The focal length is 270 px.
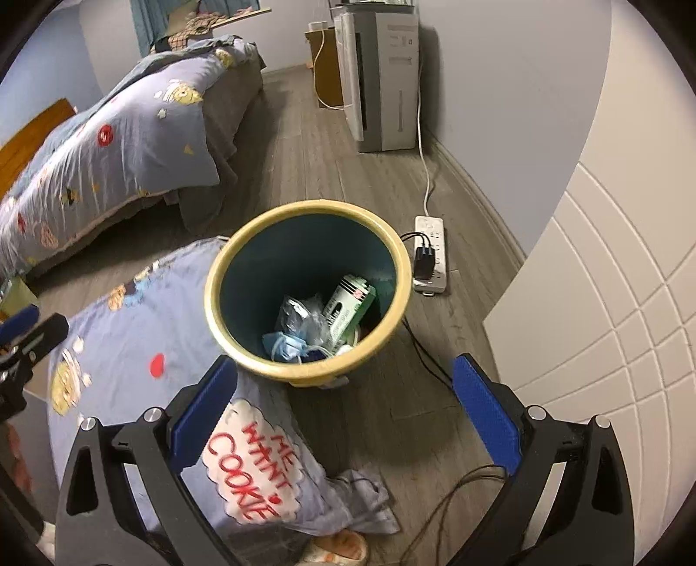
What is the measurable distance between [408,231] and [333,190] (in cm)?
29.3

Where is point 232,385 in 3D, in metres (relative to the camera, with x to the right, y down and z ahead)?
(-0.048, 0.043, 0.102)

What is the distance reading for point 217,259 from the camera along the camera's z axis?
1.120ft

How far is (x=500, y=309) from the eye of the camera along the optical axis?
1.467 feet

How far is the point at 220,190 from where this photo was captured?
805 millimetres

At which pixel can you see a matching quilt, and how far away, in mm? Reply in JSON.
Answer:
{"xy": [130, 331], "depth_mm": 331}

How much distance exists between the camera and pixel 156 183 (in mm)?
584

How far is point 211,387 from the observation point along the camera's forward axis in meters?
0.084

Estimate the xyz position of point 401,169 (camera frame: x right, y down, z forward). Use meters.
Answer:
(0.202, -0.411, 0.872)

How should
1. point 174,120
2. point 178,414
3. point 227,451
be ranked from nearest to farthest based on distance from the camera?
point 178,414 → point 227,451 → point 174,120

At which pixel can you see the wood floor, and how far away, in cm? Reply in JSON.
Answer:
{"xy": [330, 174], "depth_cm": 88.7}

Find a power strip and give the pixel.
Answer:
(439,269)

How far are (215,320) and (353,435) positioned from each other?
32.2 cm

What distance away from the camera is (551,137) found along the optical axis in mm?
337

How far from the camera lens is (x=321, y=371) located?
248mm

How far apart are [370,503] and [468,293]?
19.11 inches

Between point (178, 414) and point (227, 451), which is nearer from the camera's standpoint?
point (178, 414)

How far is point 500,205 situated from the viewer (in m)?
0.589

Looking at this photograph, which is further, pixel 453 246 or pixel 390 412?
pixel 453 246

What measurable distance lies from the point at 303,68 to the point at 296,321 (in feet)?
10.265
